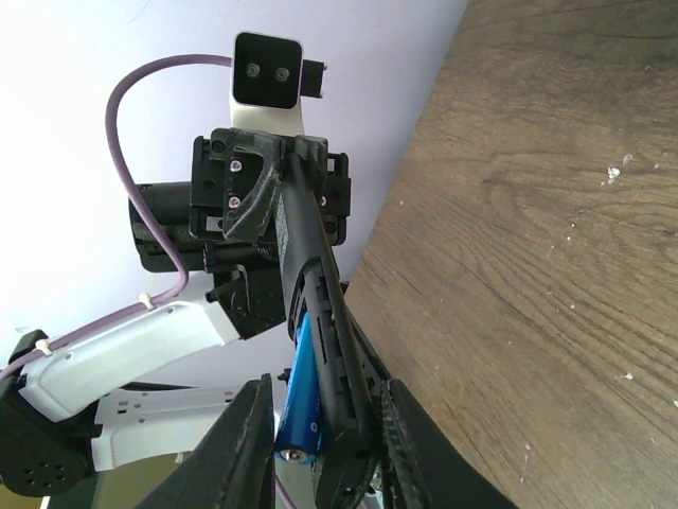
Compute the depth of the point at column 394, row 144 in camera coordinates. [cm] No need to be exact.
72 centimetres
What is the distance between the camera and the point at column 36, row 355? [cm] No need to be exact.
35 centimetres
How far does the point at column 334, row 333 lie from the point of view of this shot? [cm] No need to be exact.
10 centimetres
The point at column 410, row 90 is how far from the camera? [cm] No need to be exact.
69 centimetres
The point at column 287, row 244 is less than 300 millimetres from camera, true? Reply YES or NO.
YES
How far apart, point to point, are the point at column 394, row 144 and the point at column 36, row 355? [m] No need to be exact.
0.58 metres
